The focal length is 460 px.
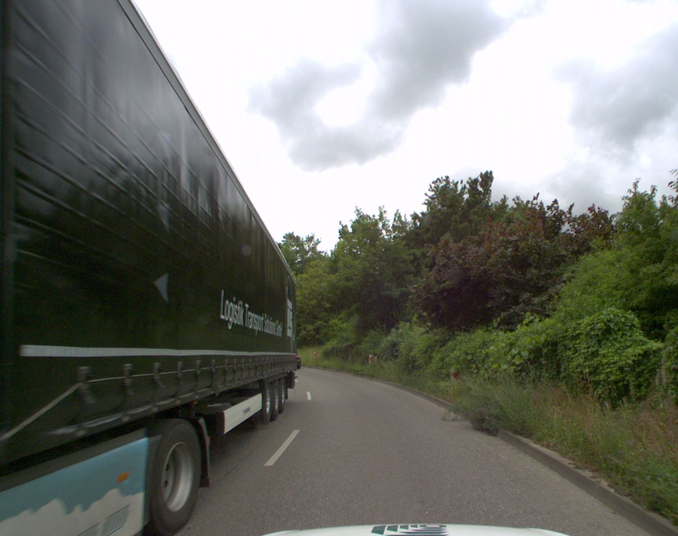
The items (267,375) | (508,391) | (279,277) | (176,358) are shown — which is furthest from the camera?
(279,277)

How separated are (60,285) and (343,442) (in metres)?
5.99

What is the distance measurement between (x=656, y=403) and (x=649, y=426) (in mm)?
1071

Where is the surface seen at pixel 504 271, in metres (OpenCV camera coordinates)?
(4.72, 0.09, 12.57)

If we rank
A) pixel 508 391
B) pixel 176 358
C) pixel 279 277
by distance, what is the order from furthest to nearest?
1. pixel 279 277
2. pixel 508 391
3. pixel 176 358

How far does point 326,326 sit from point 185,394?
4620 centimetres

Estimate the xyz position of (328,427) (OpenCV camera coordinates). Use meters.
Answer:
(-0.19, 3.33, 9.47)

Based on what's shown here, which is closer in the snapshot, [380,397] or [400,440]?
[400,440]

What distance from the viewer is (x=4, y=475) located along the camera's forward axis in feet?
7.40

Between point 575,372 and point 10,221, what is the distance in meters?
7.67

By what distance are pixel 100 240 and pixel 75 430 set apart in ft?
3.54

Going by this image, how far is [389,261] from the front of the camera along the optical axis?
107 feet

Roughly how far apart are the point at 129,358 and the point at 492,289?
12478 millimetres

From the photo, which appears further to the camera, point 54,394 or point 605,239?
point 605,239

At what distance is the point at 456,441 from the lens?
731cm

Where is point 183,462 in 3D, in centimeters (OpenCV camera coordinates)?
(-134, 169, 403)

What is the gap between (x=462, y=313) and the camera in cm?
1610

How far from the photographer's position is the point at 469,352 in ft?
42.3

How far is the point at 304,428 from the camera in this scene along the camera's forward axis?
30.9ft

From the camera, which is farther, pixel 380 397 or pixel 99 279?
pixel 380 397

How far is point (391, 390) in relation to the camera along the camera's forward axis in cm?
1751

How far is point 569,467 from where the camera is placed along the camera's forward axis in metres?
4.80

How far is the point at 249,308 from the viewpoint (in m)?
7.07
